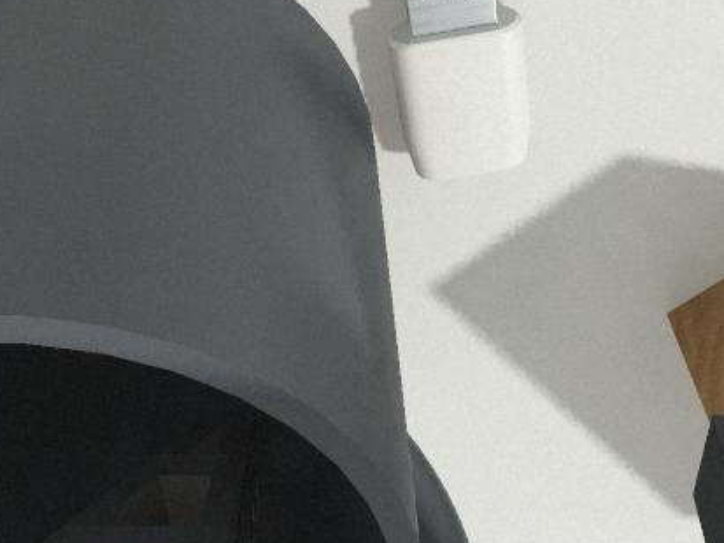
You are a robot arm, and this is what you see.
* **the mug at pixel (120, 226)–the USB stick at pixel (458, 62) distance:** 7.0 cm
* **the mug at pixel (120, 226) or the spot at pixel (356, 58) in front:** The mug at pixel (120, 226)
* **the USB stick at pixel (458, 62) depth (from camera):** 15.9 cm
